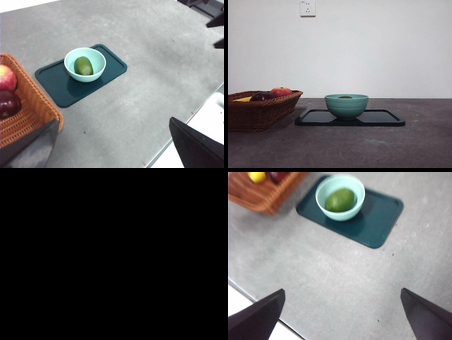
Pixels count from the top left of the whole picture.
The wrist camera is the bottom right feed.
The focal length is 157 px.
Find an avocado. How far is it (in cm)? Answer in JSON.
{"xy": [340, 200], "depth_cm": 38.2}
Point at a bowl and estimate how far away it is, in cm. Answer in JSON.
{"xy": [321, 190], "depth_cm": 39.5}
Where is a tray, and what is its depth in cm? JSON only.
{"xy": [382, 217], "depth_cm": 41.3}
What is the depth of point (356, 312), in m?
0.328
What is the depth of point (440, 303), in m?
0.320
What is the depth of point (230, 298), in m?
0.369
